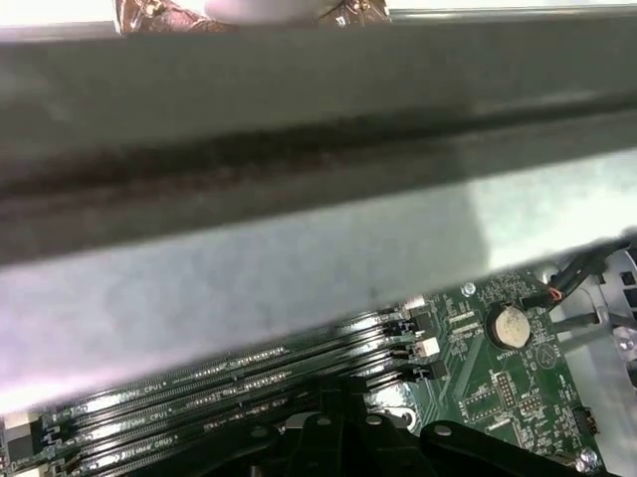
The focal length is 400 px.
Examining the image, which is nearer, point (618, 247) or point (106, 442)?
point (106, 442)

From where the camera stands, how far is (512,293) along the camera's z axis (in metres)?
0.20

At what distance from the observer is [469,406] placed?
0.603 feet

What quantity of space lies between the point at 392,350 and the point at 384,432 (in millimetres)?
73

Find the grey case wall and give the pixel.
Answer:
(300, 149)

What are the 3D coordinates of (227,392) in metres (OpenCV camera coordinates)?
(-0.035, 0.060, 0.158)

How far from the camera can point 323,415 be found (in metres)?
0.12

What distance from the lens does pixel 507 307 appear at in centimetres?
19.3

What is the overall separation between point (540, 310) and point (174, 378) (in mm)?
182

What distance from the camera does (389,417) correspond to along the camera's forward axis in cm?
11.6

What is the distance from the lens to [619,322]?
0.23m

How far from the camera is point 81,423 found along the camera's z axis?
14.1 centimetres

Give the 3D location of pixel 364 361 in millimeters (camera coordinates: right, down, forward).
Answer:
(22, 52, 174)

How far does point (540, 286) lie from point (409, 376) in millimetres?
82

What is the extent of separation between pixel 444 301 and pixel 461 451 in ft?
0.33

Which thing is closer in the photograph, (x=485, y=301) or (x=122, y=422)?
(x=122, y=422)

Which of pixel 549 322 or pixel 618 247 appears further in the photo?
pixel 618 247

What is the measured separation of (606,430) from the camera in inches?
8.48
